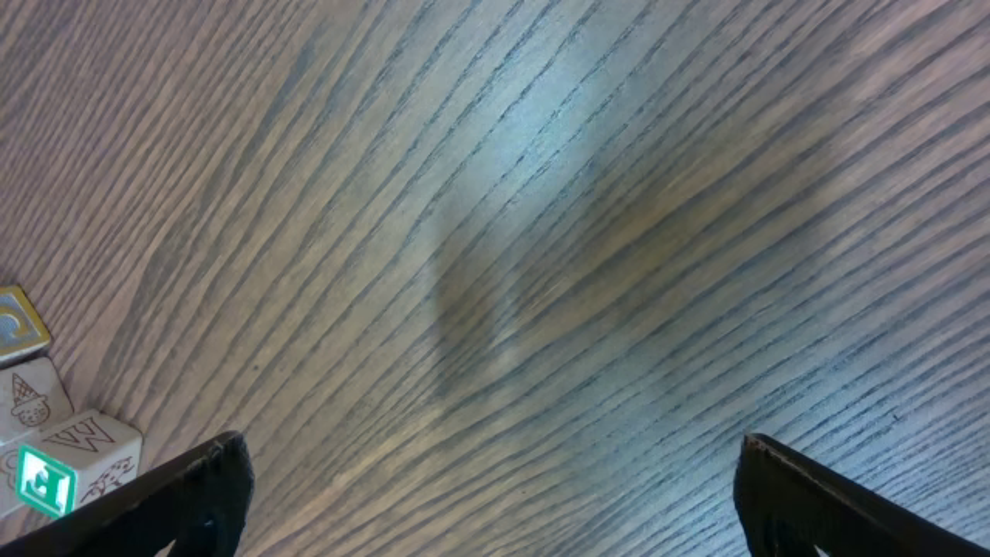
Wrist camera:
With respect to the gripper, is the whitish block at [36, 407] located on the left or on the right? left
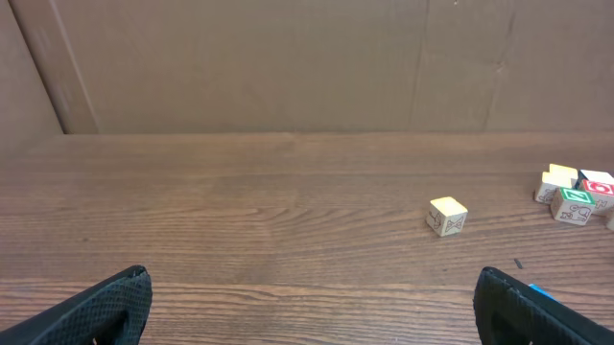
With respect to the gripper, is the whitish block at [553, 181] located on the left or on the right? right
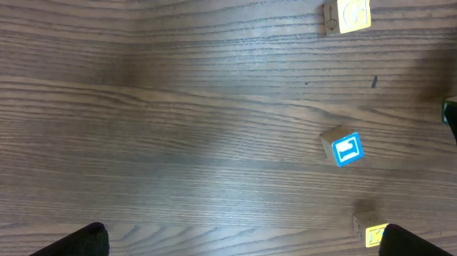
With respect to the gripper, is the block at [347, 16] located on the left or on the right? right
